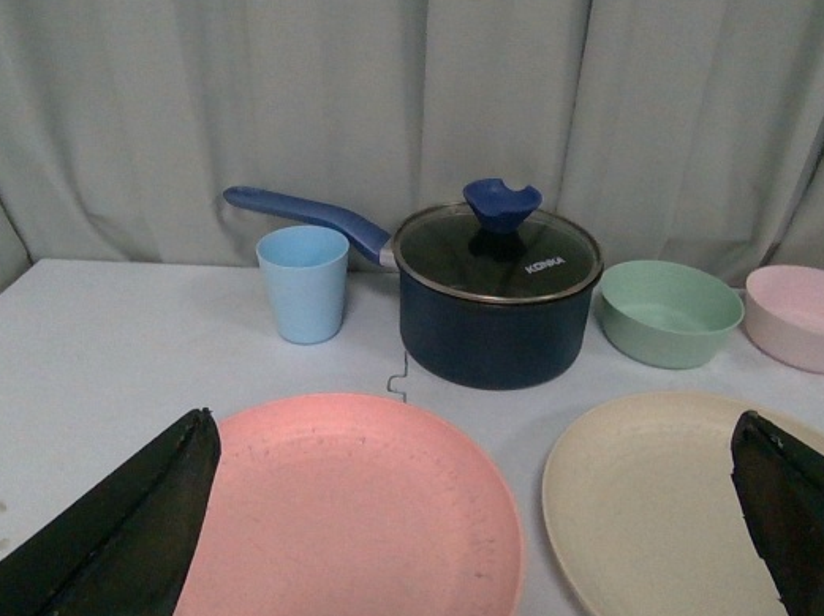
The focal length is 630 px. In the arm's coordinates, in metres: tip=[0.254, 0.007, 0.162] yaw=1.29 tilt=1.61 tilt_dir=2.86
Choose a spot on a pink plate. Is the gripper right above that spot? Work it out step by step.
Pink plate: pixel (350, 528)
Where the gripper would land: below the picture
Offset right in the picture ≈ -0.033 m
Offset up in the picture ≈ 0.192 m
Picture right, in the arm's axes = (cos(yaw), sin(yaw)) = (cos(1.29), sin(1.29)) = (0.277, 0.961)
Picture up, in the arm's axes = (-sin(yaw), cos(yaw)) = (-0.961, 0.277)
Move = offset right × picture right + offset up × picture up = -0.033 × (0.277, 0.961) + 0.192 × (-0.961, 0.277) = (-0.194, 0.021) m
Goal = tip + move = (0.254, 0.007) + (-0.194, 0.021) = (0.060, 0.028) m
Length of the move = √((-0.194)² + 0.021²) = 0.195 m
Lined up (within 0.02 m)? 0.195 ≥ 0.02, so no
